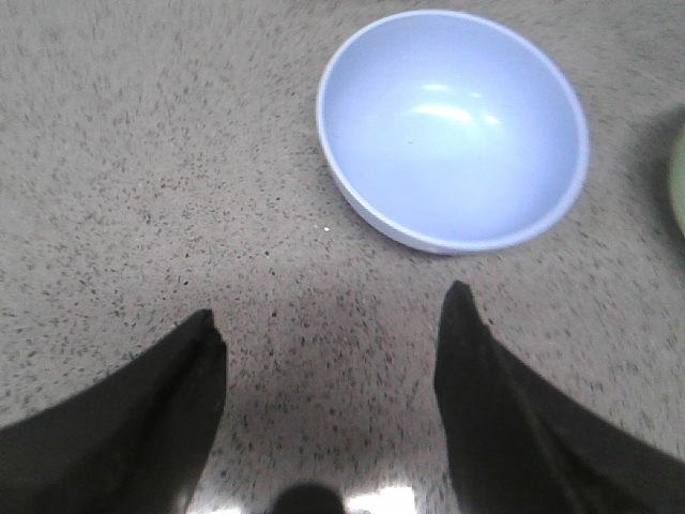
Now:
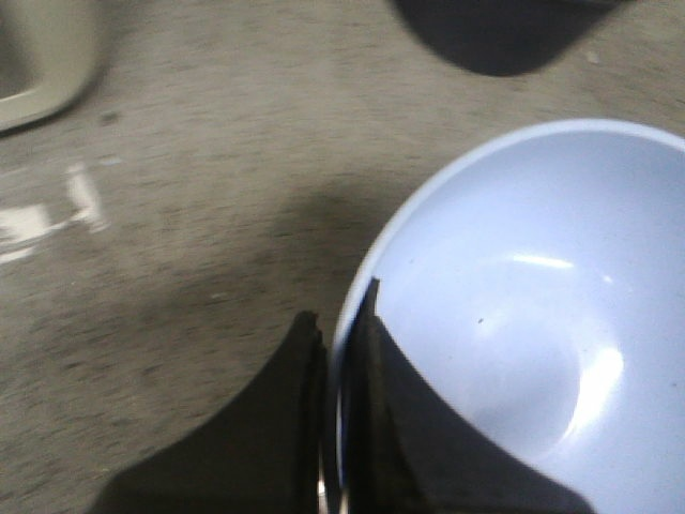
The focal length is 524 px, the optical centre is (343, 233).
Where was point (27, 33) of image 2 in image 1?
out of view
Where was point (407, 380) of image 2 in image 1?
on the gripper
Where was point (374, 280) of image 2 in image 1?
moved
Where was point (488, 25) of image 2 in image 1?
out of view
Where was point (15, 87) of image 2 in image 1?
out of view
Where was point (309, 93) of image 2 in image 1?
out of view
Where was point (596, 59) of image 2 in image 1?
out of view
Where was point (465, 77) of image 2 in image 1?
out of view
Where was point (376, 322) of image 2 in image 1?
on the gripper
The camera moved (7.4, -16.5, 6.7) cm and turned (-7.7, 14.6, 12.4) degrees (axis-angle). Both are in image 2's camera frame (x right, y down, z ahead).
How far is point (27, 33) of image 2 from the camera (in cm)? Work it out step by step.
In image 1: out of view, so can't triangulate
Depth by eye ≈ 19.6 cm
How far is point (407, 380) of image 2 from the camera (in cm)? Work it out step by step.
In image 1: it moves with the camera, so can't triangulate
Depth by eye ≈ 9.0 cm
